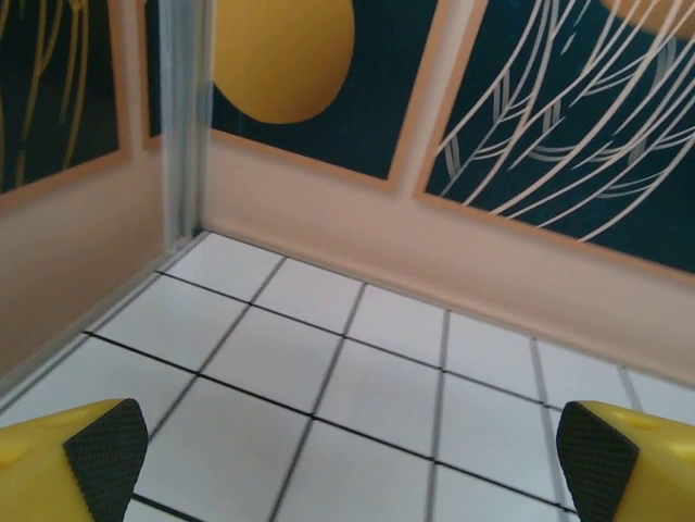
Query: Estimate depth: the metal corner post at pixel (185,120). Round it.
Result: 46 centimeters.
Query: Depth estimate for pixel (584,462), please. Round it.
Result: 8 centimeters.
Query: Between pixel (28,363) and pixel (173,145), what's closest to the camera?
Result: Pixel (28,363).
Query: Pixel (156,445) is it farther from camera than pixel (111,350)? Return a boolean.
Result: False
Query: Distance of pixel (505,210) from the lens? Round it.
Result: 46 centimeters.
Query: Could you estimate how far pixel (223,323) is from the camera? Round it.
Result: 40 centimeters.
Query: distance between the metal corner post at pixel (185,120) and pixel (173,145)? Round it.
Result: 3 centimeters.
